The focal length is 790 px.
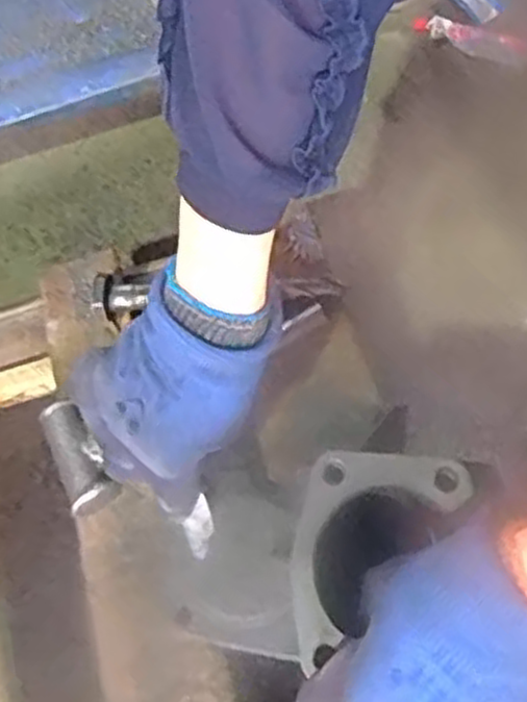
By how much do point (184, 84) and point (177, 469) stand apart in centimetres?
20.7

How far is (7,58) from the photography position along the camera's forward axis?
0.651 metres

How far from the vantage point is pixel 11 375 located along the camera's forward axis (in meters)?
0.617

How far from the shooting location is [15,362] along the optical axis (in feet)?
2.028

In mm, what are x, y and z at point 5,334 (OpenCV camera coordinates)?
(-193, -18, 625)

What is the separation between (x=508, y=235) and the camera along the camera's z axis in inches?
27.14

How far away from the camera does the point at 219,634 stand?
521 mm

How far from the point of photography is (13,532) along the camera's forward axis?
68.5cm

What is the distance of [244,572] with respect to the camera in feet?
1.694

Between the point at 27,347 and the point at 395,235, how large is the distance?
0.316 m

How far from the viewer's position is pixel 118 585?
1.791 ft

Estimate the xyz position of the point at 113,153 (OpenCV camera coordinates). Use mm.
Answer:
(-150, -200, 778)

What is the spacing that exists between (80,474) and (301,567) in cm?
19.9

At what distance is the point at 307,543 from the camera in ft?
1.347

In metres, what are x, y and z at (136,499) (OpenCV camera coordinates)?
(-0.079, 0.088, 0.544)
